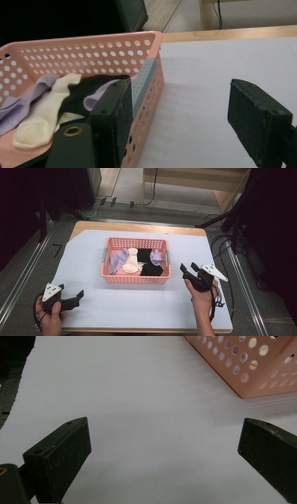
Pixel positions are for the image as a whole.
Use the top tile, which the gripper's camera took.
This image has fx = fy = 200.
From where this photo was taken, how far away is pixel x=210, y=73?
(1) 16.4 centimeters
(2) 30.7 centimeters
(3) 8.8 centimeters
2
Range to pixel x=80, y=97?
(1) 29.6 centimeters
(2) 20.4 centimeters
1
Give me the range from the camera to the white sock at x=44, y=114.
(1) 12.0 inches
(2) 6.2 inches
1
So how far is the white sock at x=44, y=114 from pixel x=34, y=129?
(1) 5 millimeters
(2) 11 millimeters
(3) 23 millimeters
3
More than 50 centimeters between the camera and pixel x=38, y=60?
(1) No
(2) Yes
1
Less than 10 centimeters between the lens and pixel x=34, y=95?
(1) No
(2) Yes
1
